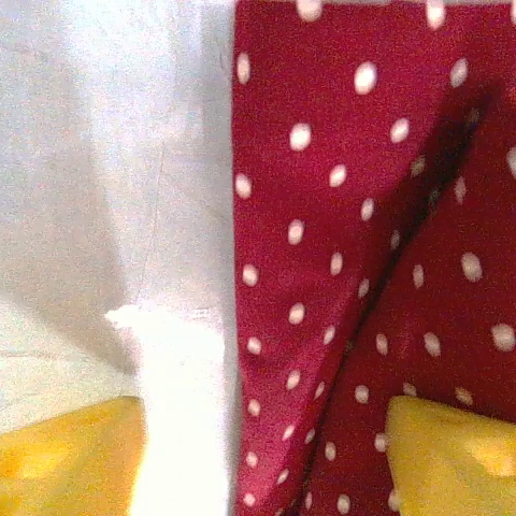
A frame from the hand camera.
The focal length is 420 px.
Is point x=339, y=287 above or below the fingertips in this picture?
above
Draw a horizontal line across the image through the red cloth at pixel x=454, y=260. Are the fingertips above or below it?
below
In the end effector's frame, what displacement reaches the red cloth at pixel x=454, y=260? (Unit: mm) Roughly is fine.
right by 36mm / up by 37mm / forward by 4mm
